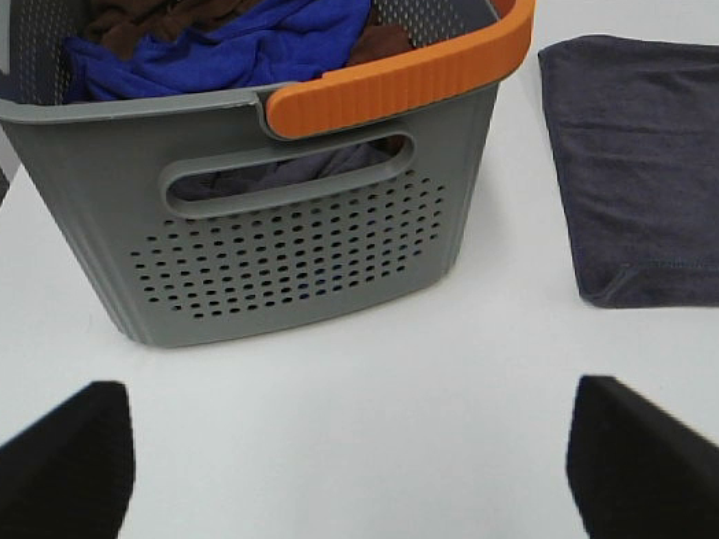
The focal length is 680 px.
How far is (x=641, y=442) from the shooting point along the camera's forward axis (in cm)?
9.7

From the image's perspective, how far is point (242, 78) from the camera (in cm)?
52.3

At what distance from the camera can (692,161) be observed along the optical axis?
526 millimetres

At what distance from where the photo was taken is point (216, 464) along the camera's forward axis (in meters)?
0.372

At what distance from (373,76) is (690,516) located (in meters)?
0.221

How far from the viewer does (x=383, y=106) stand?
0.288 m

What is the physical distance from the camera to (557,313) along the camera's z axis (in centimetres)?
43.6

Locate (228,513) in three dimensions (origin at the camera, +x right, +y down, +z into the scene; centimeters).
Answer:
(-6.8, 12.6, 35.5)

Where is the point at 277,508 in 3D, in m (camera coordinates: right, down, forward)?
(-0.042, 0.124, 0.357)

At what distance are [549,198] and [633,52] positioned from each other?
0.204 meters

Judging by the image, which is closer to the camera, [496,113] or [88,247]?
[88,247]

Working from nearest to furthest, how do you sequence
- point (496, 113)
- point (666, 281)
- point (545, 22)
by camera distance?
point (666, 281)
point (496, 113)
point (545, 22)

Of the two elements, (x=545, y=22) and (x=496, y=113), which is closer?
(x=496, y=113)

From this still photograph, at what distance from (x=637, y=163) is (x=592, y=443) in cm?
45.9

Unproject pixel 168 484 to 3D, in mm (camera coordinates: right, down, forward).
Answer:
(-102, 114, 365)

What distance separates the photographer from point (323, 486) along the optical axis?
1.194ft

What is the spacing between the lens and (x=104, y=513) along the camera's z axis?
10.8cm

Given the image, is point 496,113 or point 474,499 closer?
point 474,499

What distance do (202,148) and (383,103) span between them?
0.080m

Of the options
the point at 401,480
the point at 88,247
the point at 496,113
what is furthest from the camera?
the point at 496,113

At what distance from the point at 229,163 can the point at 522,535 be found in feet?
0.765

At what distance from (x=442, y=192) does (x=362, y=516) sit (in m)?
0.175

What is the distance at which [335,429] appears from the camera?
1.261 ft
